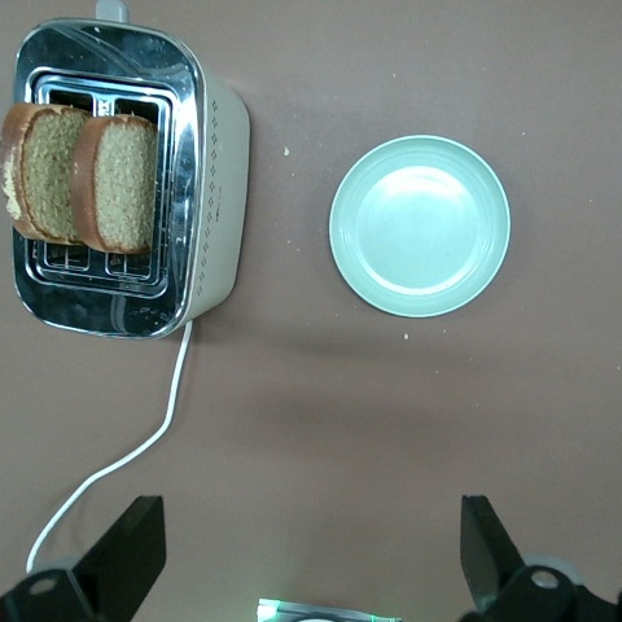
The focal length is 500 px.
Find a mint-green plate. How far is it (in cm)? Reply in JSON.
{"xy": [421, 207], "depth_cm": 56.6}
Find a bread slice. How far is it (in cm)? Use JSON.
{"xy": [115, 149], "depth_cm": 36.9}
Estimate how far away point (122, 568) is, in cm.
12.2
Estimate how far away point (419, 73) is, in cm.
54.5
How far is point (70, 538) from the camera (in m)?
0.673
